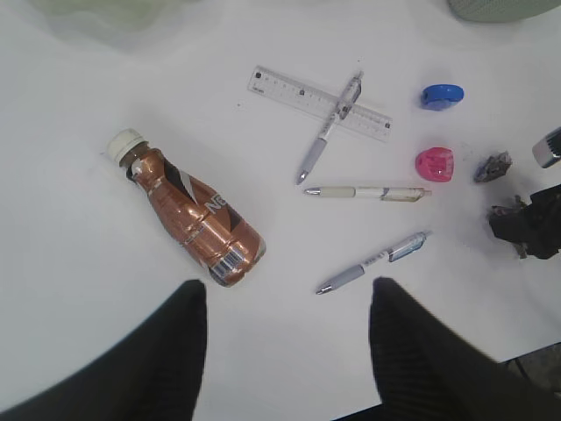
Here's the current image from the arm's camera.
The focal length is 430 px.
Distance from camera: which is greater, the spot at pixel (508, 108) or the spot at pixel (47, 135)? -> The spot at pixel (508, 108).
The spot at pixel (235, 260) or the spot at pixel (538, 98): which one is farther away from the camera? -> The spot at pixel (538, 98).
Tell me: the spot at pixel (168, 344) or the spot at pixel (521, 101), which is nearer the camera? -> The spot at pixel (168, 344).
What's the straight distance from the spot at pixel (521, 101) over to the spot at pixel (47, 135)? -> 530 mm.
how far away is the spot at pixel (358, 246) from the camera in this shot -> 460 mm.
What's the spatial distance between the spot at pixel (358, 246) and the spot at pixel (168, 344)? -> 389 mm.
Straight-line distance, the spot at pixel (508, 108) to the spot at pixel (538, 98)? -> 48 mm.
